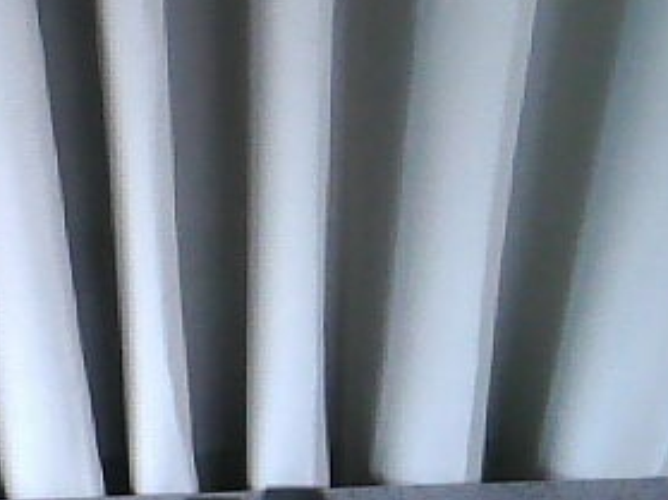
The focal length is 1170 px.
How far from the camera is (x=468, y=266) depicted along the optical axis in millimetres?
636

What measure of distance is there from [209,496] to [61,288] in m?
0.171

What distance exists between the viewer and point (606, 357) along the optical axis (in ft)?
2.265

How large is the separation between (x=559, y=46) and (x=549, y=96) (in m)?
0.029

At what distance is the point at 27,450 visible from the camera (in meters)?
0.688

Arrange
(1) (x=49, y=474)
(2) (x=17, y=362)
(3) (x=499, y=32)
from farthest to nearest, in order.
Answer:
(1) (x=49, y=474) → (2) (x=17, y=362) → (3) (x=499, y=32)

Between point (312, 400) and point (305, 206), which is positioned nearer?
point (305, 206)

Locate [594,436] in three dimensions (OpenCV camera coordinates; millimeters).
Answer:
(159, 114, 724)

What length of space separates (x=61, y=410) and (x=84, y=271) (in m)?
0.090

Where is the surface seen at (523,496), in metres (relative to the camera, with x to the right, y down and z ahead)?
(0.114, 0.150, 0.717)

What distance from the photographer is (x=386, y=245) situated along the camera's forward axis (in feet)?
2.149

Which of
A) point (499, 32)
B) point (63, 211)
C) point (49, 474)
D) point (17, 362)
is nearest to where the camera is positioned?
point (499, 32)

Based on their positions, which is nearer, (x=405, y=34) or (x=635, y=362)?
(x=405, y=34)

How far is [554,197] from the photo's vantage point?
668 millimetres

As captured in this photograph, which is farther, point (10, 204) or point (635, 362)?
point (635, 362)

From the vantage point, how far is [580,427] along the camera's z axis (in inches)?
28.53

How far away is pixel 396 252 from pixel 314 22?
6.01 inches

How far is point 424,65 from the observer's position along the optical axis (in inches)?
22.85

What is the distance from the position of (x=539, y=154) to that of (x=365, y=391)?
178mm

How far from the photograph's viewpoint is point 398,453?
724mm

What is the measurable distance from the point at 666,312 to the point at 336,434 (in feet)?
0.690

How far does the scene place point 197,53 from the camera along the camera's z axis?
0.592m

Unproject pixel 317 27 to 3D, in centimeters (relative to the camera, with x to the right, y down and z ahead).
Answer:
(-0.8, -10.4, 55.1)
